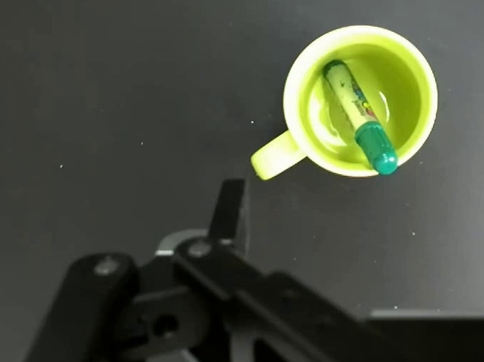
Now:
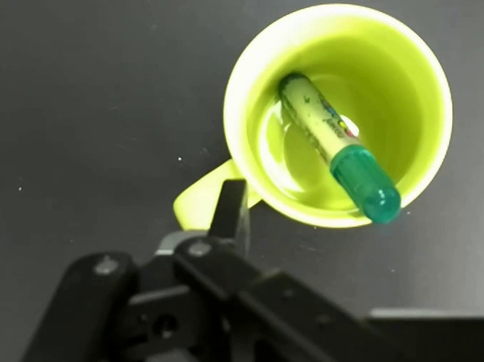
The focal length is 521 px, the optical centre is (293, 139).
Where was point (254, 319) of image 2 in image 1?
on the gripper
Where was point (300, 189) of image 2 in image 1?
[340, 143]
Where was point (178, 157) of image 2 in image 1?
[251, 121]
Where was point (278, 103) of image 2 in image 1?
[323, 82]
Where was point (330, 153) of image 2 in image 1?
[355, 126]
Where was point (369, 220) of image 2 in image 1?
[377, 172]
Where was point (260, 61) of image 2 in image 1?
[308, 63]
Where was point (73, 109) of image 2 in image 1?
[175, 86]
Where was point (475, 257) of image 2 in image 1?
[469, 195]
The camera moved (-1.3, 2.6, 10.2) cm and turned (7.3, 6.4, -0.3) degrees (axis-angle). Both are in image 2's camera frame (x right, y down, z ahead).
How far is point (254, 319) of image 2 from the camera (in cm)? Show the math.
In image 1: it moves with the camera, so can't triangulate
Depth ≈ 8.8 cm
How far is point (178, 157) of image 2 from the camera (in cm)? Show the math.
In image 1: (251, 121)
Lens distortion: small
Corrected for the turn = (251, 121) rotated by (-7.3, -6.4, 0.3) degrees = (191, 187)
Shift in y = 187 − 157 = 30 px
Pixels from centre = 187 − 139 = 48 px
Depth = (focal length × move down − pixels from centre × move ahead) / shift = (521 × 2.6 − 48 × 10.2) / 30 = (1354.6 − 489.6) / 30 = 865 / 30 = 28.8 cm
